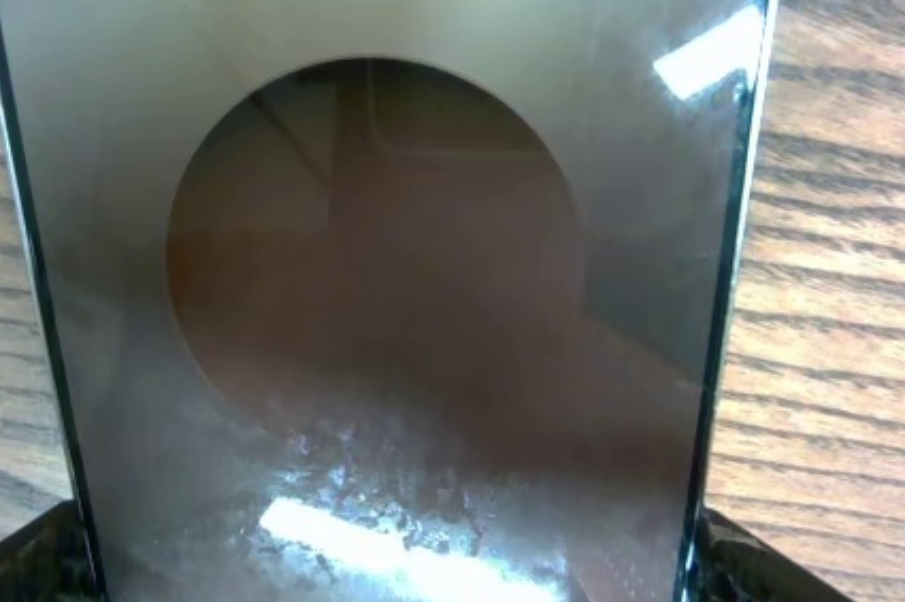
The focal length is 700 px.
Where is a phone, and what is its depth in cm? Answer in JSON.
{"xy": [380, 122], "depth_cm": 7.0}
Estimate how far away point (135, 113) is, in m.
0.071
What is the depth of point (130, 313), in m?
0.078
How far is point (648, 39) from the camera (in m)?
0.066
